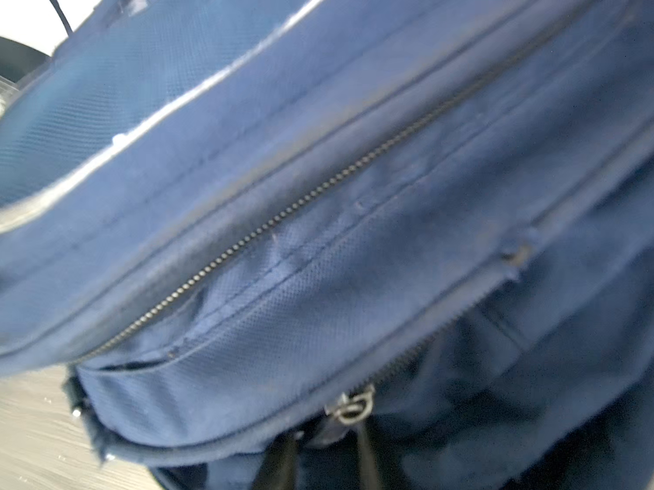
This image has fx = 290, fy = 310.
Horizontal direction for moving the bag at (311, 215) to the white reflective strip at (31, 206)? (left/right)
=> Left.
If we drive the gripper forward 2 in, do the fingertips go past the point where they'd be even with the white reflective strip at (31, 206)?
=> Yes.
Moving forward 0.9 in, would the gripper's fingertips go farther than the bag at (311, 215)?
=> Yes.
